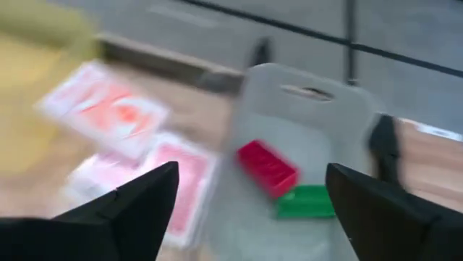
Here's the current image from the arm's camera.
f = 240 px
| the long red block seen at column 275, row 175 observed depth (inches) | 9 |
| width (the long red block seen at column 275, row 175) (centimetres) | 3 |
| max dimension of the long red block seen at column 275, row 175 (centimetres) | 6 |
